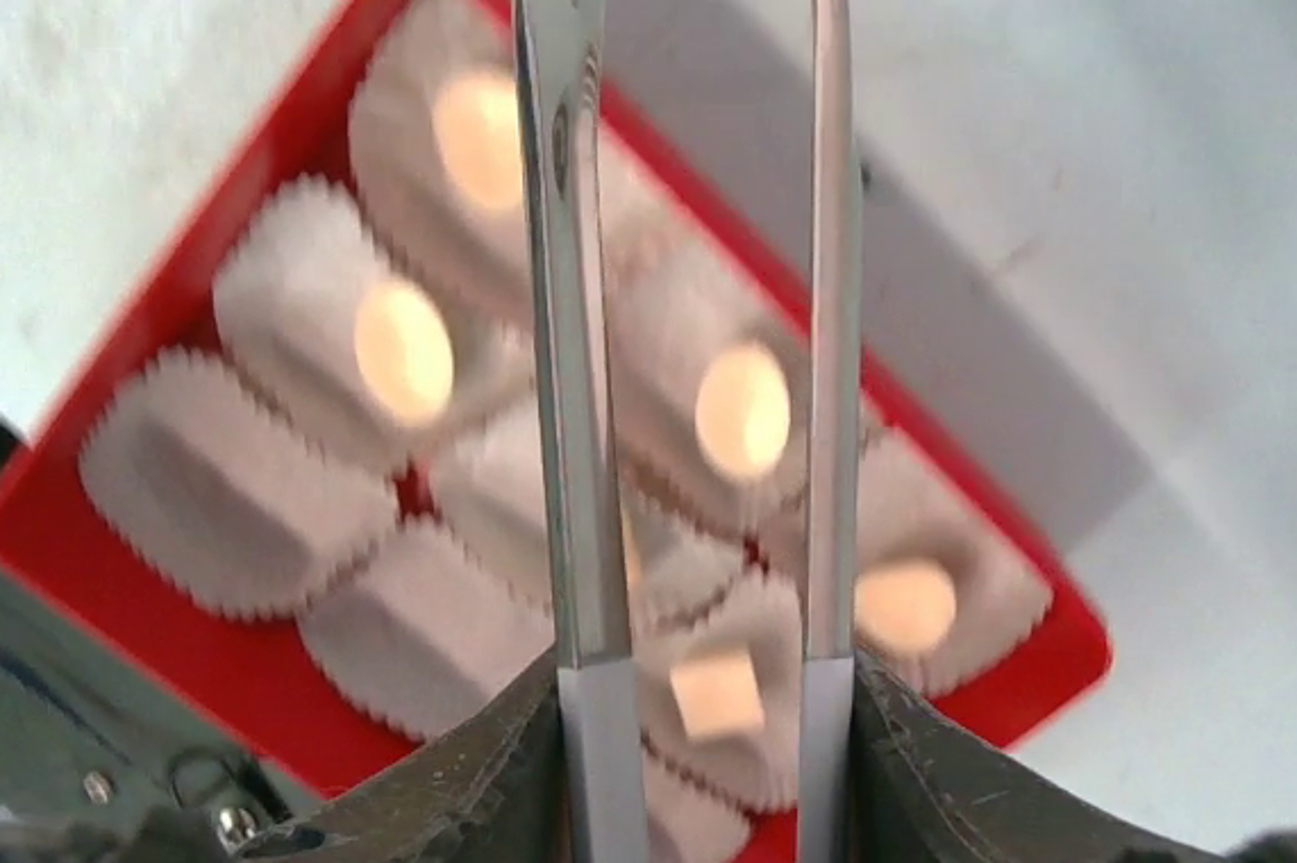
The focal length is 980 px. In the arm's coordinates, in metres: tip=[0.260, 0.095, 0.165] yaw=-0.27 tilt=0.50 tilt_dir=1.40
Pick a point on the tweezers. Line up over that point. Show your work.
Tweezers: at (598, 841)
Going straight down, the gripper lands at: (739, 409)
Offset right in the picture ~ -0.010 m
Offset up in the picture ~ -0.001 m
Picture right, in the arm's axes = (cos(yaw), sin(yaw)) = (cos(-0.27), sin(-0.27)) = (0.964, -0.267)
Picture up, in the arm's axes = (-sin(yaw), cos(yaw)) = (0.267, 0.964)
Move = offset right * picture right + offset up * picture up = -0.010 * (0.964, -0.267) + (-0.001) * (0.267, 0.964) = (-0.010, 0.002) m
Goal = tip + move = (0.260, 0.095) + (-0.010, 0.002) = (0.250, 0.097) m
Distance to move = sqrt((-0.010)**2 + 0.002**2) = 0.010 m
Lined up to begin with (within 0.02 m)? 0.010 < 0.02, so yes
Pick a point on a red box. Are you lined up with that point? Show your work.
Red box: at (237, 666)
Going straight down, the gripper lands at: (739, 409)
Offset right in the picture ~ -0.154 m
Offset up in the picture ~ -0.075 m
Picture right, in the arm's axes = (cos(yaw), sin(yaw)) = (cos(-0.27), sin(-0.27)) = (0.964, -0.267)
Picture up, in the arm's axes = (-sin(yaw), cos(yaw)) = (0.267, 0.964)
Move = offset right * picture right + offset up * picture up = -0.154 * (0.964, -0.267) + (-0.075) * (0.267, 0.964) = (-0.168, -0.031) m
Goal = tip + move = (0.260, 0.095) + (-0.168, -0.031) = (0.092, 0.064) m
Distance to move = sqrt((-0.168)**2 + (-0.031)**2) = 0.171 m
Lined up (within 0.02 m)? 0.171 >= 0.02, so no
